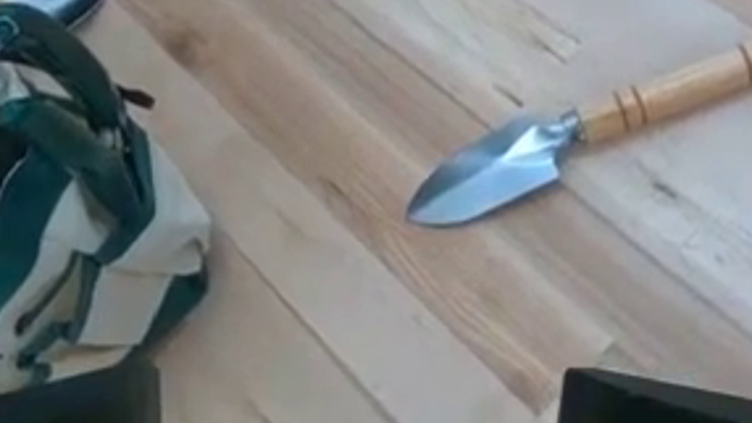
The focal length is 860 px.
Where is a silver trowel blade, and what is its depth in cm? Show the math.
Position in the image: (506, 164)
Opposite edges: (407, 214), (577, 130)
Apparent span = sqrt((577 - 407)^2 + (214 - 130)^2) = 190 px
Physical span ≈ 8.1 cm
Depth = focal length * physical span / apparent span = 860 * 8.1 / 190 = 36.7 cm
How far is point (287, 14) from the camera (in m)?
0.443
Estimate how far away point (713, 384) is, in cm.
32.4
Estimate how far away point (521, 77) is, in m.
0.384
